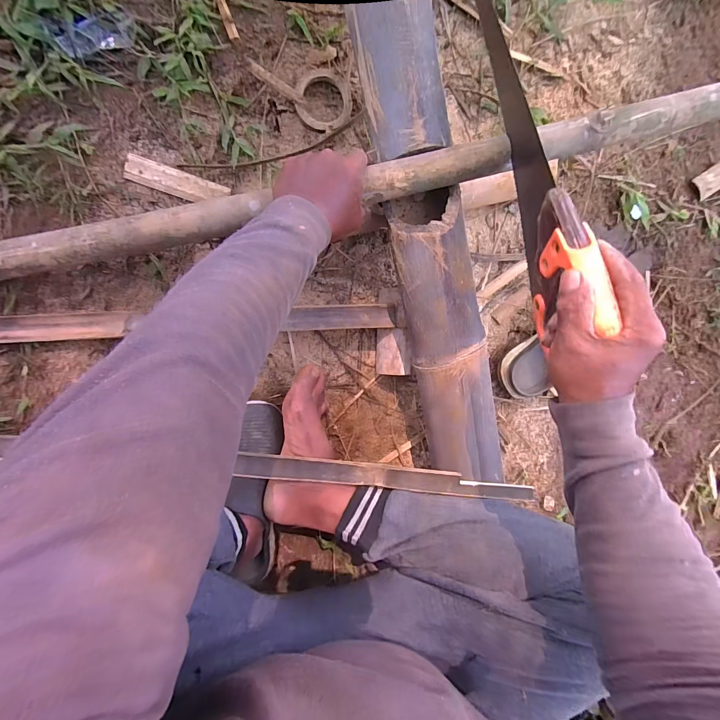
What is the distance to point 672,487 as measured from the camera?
665 mm

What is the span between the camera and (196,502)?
16.8 centimetres

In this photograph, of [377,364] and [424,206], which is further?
[377,364]

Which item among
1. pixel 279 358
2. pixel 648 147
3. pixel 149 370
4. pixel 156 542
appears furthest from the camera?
pixel 648 147

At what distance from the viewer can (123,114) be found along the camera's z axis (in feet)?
1.61

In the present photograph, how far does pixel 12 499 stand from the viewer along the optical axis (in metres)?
0.14

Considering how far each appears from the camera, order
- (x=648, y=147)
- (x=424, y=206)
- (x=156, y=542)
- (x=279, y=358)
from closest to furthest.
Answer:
(x=156, y=542) → (x=424, y=206) → (x=279, y=358) → (x=648, y=147)

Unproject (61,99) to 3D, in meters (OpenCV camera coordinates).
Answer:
(-0.396, -0.347, 0.471)

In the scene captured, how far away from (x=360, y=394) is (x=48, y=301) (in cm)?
46.6

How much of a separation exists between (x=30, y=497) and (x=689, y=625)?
0.39 meters

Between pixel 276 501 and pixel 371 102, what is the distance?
509mm

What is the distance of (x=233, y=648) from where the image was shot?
280mm

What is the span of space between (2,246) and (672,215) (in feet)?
3.26

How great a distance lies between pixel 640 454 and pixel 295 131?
58.1 cm

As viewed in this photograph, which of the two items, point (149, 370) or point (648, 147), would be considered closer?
point (149, 370)

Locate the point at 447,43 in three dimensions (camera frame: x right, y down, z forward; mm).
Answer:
(137, -495, 544)

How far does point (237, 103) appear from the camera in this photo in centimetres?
51.0

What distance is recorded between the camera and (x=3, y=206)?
477mm

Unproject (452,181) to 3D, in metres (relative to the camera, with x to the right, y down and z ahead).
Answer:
(0.108, -0.209, 0.411)

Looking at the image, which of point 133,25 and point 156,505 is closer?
point 156,505

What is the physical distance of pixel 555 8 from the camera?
0.57 metres

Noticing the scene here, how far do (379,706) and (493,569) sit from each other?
0.754ft

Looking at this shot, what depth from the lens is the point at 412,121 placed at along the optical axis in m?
0.39
